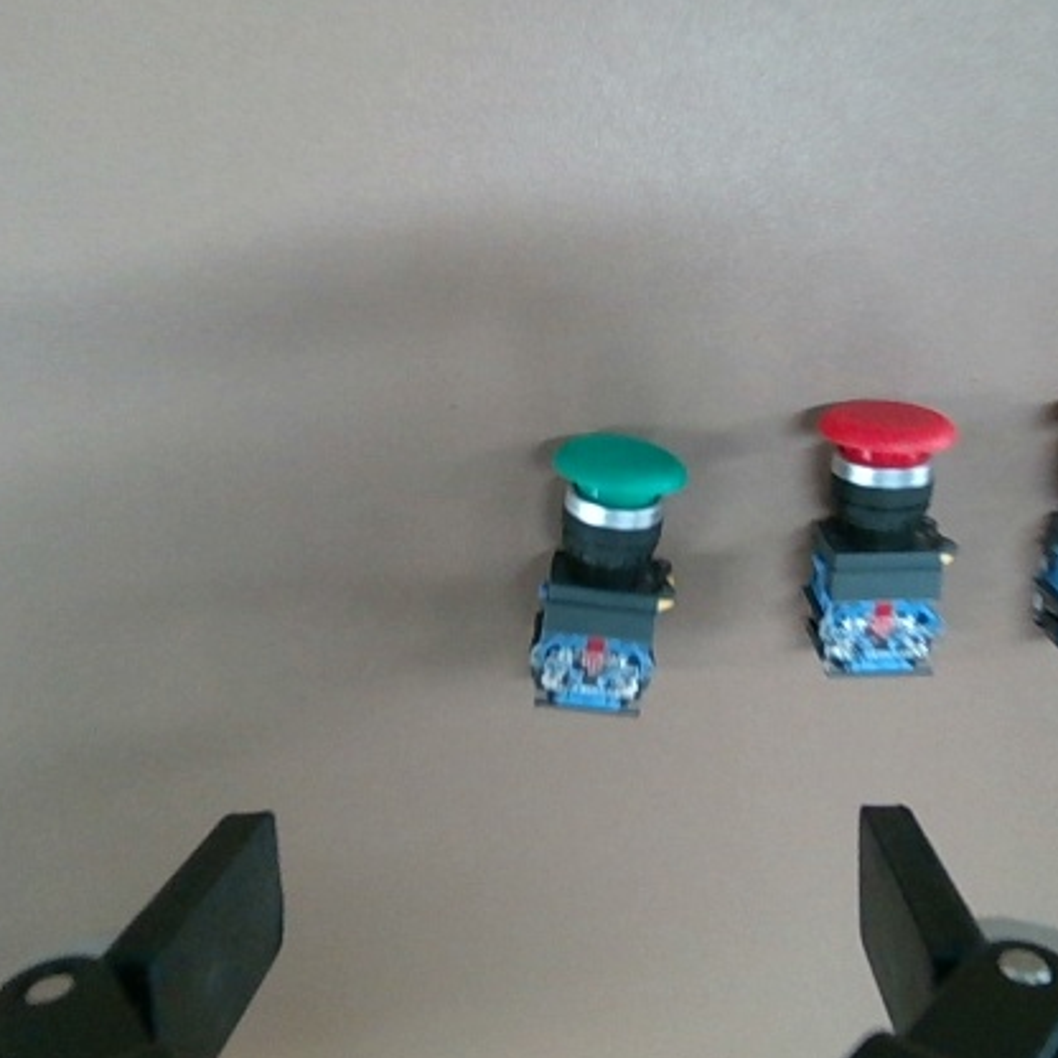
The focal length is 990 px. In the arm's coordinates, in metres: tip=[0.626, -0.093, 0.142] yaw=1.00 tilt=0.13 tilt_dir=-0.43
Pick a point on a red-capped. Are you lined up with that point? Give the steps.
Red-capped: at (881, 542)
Going straight down, the gripper lands at: (583, 572)
Offset right in the picture ≈ 0.086 m
Offset up in the picture ≈ 0.007 m
Picture right, in the arm's axes = (cos(yaw), sin(yaw)) = (cos(1.00), sin(1.00)) = (0.540, 0.841)
Picture up, in the arm's axes = (-sin(yaw), cos(yaw)) = (-0.841, 0.540)
Move = offset right × picture right + offset up × picture up = 0.086 × (0.540, 0.841) + 0.007 × (-0.841, 0.540) = (0.041, 0.076) m
Goal = tip + move = (0.626, -0.093) + (0.041, 0.076) = (0.667, -0.017) m
Length of the move = √(0.041² + 0.076²) = 0.086 m
Lined up (within 0.02 m)? 0.086 ≥ 0.02, so no
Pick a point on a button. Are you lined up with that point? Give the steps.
Button: at (614, 581)
Going straight down, the gripper lands at: (583, 572)
Offset right in the picture ≈ 0.009 m
Offset up in the picture ≈ -0.003 m
Picture right, in the arm's axes = (cos(yaw), sin(yaw)) = (cos(1.00), sin(1.00)) = (0.540, 0.841)
Picture up, in the arm's axes = (-sin(yaw), cos(yaw)) = (-0.841, 0.540)
Move = offset right × picture right + offset up × picture up = 0.009 × (0.540, 0.841) + (-0.003) × (-0.841, 0.540) = (0.007, 0.006) m
Goal = tip + move = (0.626, -0.093) + (0.007, 0.006) = (0.633, -0.087) m
Length of the move = √(0.007² + 0.006²) = 0.009 m
Lined up (within 0.02 m)? 0.009 < 0.02, so yes
